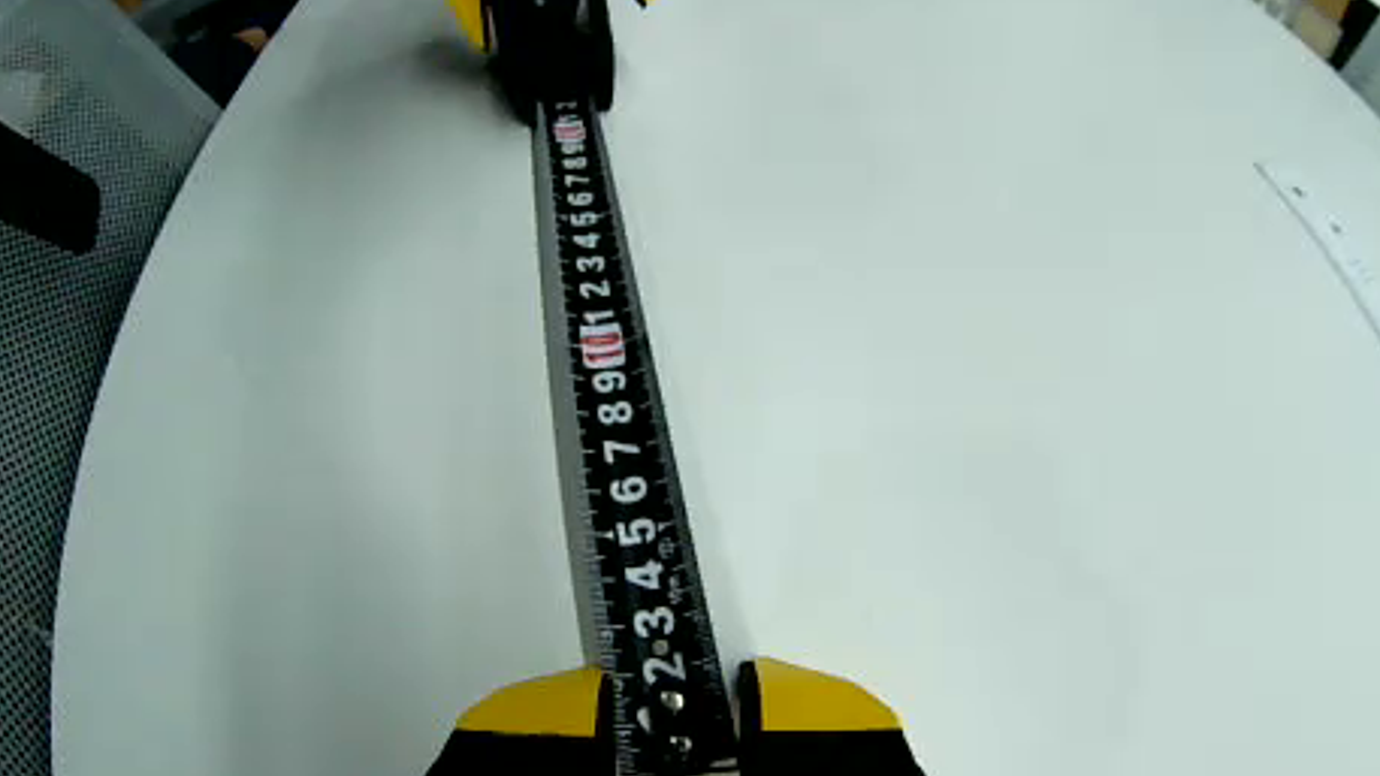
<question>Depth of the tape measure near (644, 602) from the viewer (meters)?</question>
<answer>Its depth is about 0.124 meters.</answer>
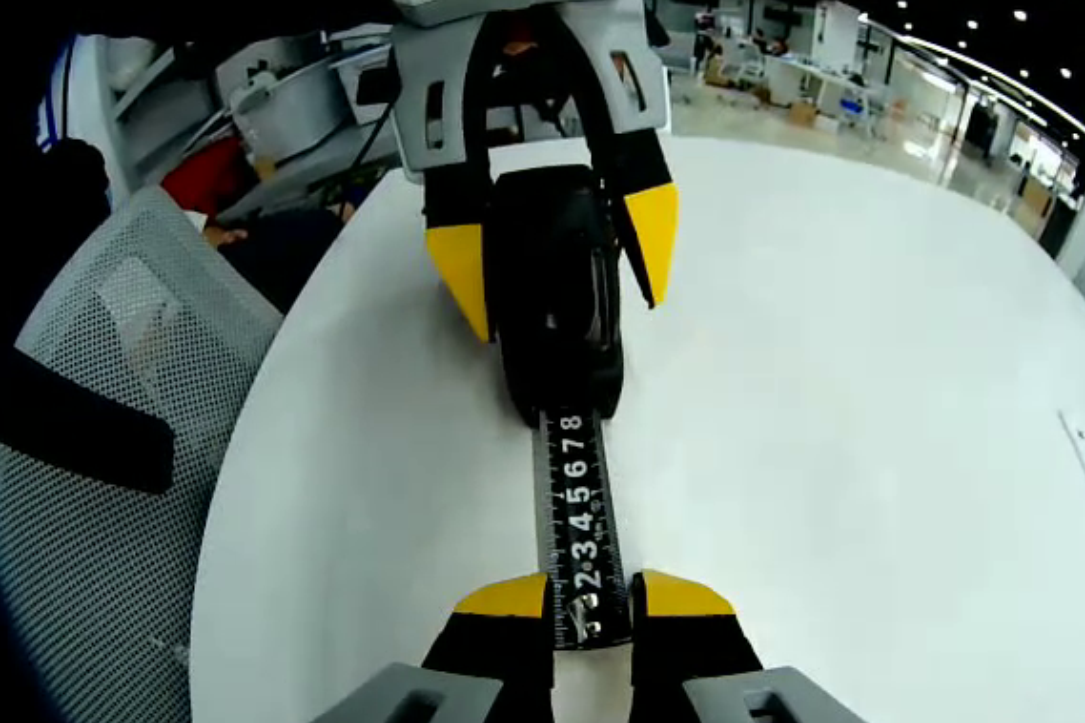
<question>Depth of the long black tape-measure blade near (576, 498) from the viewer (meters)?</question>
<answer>Its depth is about 0.133 meters.</answer>
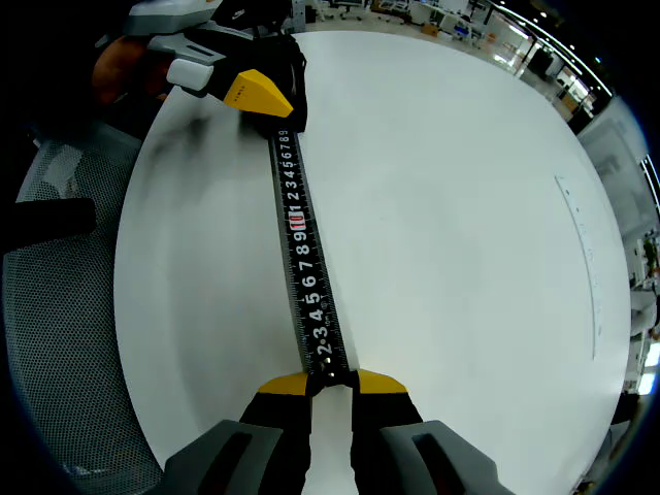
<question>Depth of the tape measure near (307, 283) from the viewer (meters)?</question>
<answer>Its depth is about 0.120 meters.</answer>
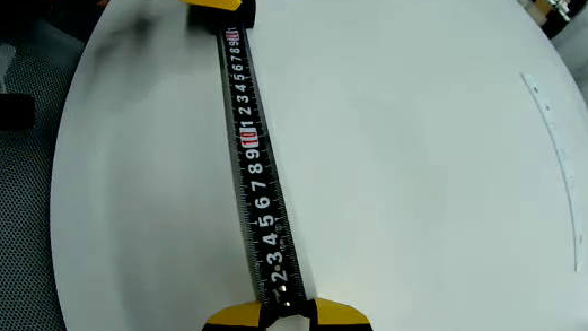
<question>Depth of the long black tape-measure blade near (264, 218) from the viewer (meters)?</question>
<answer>Its depth is about 0.118 meters.</answer>
